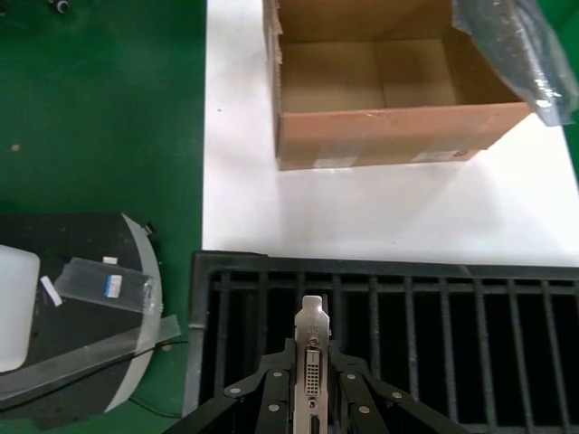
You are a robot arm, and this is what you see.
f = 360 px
1. Ranking the box near [399, 136] and the spot at pixel [471, 209] by distance from the camera, which comes out farther?
The spot at pixel [471, 209]
2. Does the camera see the spot at pixel [72, 326] at a greater distance than the spot at pixel [59, 50]? Yes or no?
No
3. How far does the camera sit from the spot at pixel [328, 250]? Report lengths in centimetres. No need to be exact. Write numbers in words.
Fifty-two centimetres
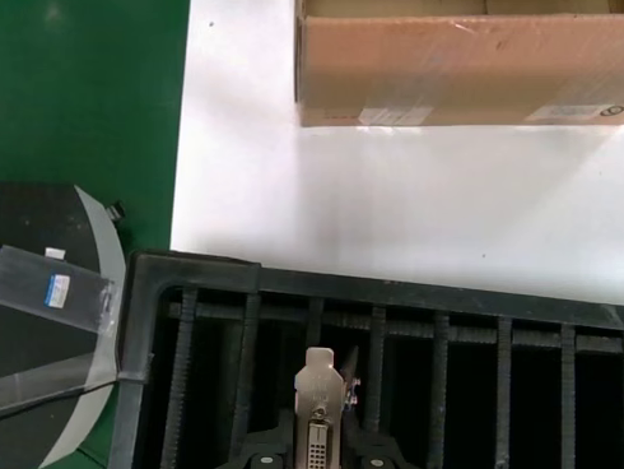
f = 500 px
4. Ranking the spot at pixel [163, 170] and the spot at pixel [404, 283] by distance from the camera, which comes out farther?
The spot at pixel [163, 170]
5. Does the camera see the green floor near [22, 60] at a greater distance than the spot at pixel [40, 252]? Yes or no?
Yes
6. How far does the camera sit from the spot at pixel [357, 24]? Report lengths in centimetres. No need to be exact. Write numbers in words.
Thirty-one centimetres
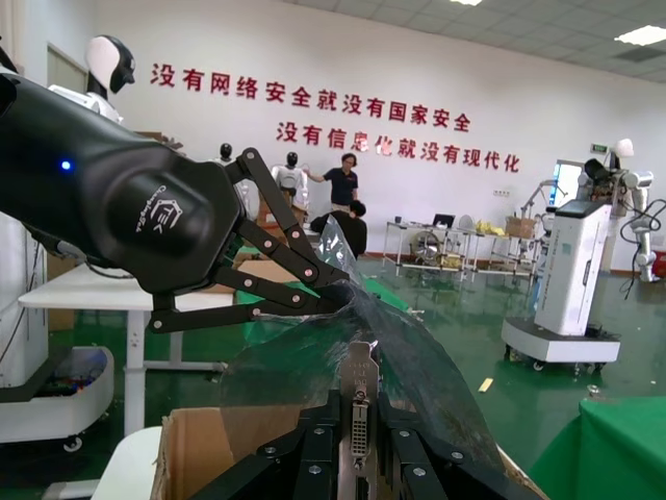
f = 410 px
7. Ranking the graphics card near [361, 407] and the spot at pixel [444, 25] by distance from the camera, which comes out farther?
The spot at pixel [444, 25]
8. Does the camera see the spot at pixel [477, 327] at a greater distance than the spot at pixel [201, 74]? Yes or no?
No
9. How far does the camera sit from the spot at pixel [281, 401]? Report lengths in centimetres. No need to be exact. Write numbers in words.
Eighteen centimetres
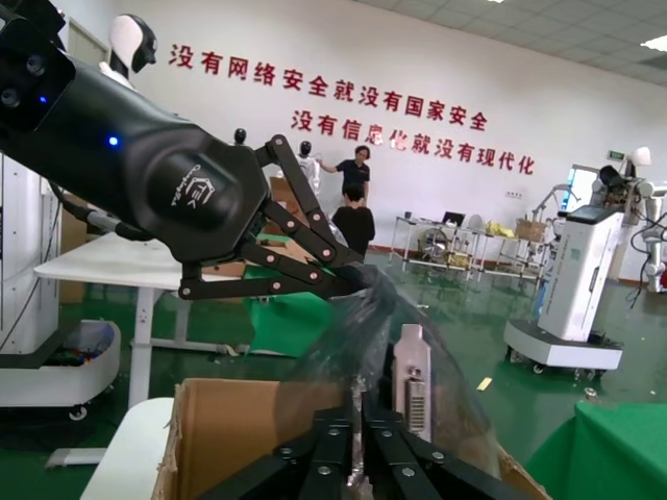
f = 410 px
10. Ranking the spot at pixel [164, 327] and the box near [224, 427] by distance from the camera, which comes out farther?
The spot at pixel [164, 327]
11. Does the camera see the spot at pixel [145, 171] at a greater distance than the bag near [375, 343]? Yes or no?
Yes
12. How far does the camera sit from the spot at pixel [30, 251]? Report lengths in centimetres. No need to be exact. Write numbers in words.
One hundred forty-eight centimetres
